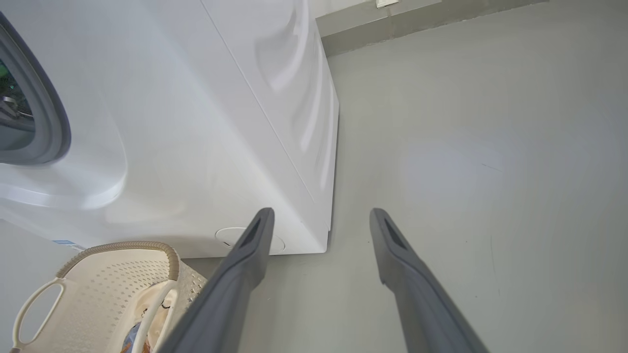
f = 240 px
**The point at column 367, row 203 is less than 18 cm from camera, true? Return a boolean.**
False

